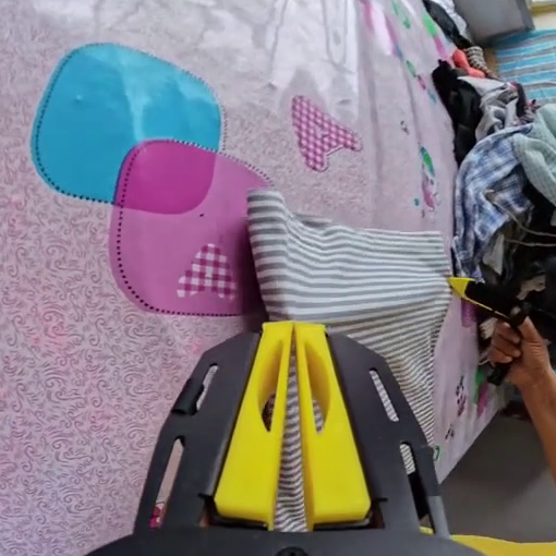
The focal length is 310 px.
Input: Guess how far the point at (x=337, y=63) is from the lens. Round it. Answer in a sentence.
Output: The camera is separated from the point at (x=337, y=63) by 15 inches.
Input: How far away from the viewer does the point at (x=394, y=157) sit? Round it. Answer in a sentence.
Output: Looking through the camera, the point at (x=394, y=157) is about 18 inches away.
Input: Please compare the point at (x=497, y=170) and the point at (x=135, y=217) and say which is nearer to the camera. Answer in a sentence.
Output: Between the point at (x=497, y=170) and the point at (x=135, y=217), the one closer to the camera is the point at (x=135, y=217).
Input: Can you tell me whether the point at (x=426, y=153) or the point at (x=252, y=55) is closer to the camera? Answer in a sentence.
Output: Between the point at (x=426, y=153) and the point at (x=252, y=55), the one closer to the camera is the point at (x=252, y=55).
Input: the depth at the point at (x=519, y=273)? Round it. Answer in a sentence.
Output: The photo places the point at (x=519, y=273) at a depth of 29 inches.
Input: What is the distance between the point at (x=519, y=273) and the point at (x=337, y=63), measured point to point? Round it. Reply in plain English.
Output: Straight-line distance, the point at (x=519, y=273) to the point at (x=337, y=63): 30 inches.
